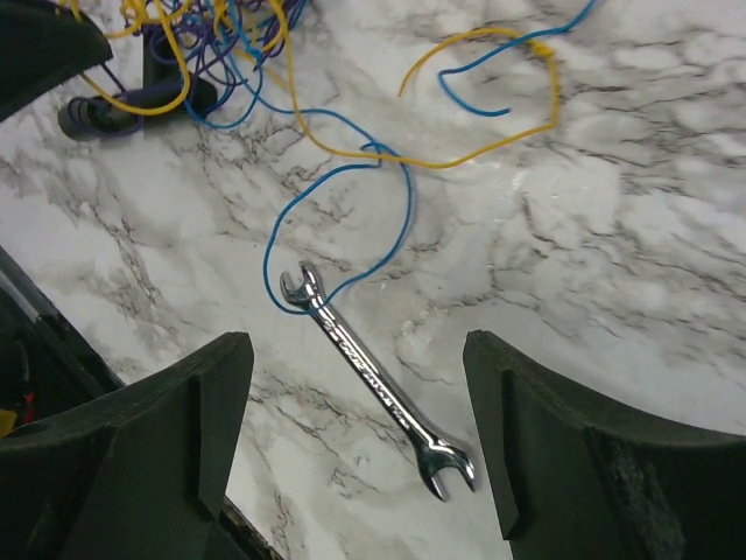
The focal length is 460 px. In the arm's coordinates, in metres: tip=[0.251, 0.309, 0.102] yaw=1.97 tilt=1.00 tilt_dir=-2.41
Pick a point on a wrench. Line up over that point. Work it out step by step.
Wrench: pixel (436, 454)
Spot straight below the gripper: (442, 329)
Gap right in the image ≈ -0.003 m
Gap up in the image ≈ -0.059 m
Image right, in the arm's axes = (cos(yaw), sin(yaw)) = (cos(1.97), sin(1.97)) = (-0.389, 0.921)
Image up, in the arm's axes = (-sin(yaw), cos(yaw)) = (-0.921, -0.389)
Move = gap right × image right + gap up × image up = -0.003 × (-0.389, 0.921) + (-0.059) × (-0.921, -0.389) = (0.056, 0.020) m
Target = tip + move = (0.251, 0.309) + (0.056, 0.020) = (0.307, 0.329) m
Distance to move = √(0.056² + 0.020²) = 0.059 m
Lined up to begin with (within 0.02 m)? 0.059 ≥ 0.02, so no
